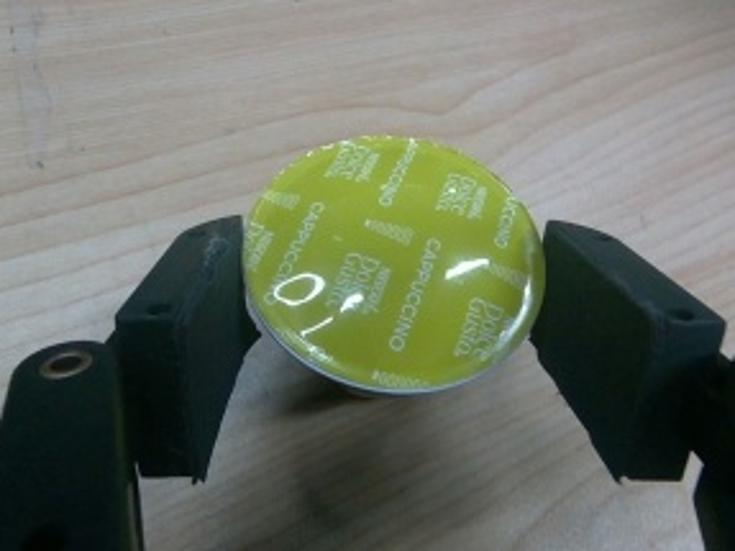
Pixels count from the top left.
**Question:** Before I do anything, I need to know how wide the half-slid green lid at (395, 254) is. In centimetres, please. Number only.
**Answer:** 5.1

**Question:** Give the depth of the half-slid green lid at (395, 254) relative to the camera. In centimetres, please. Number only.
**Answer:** 9.2

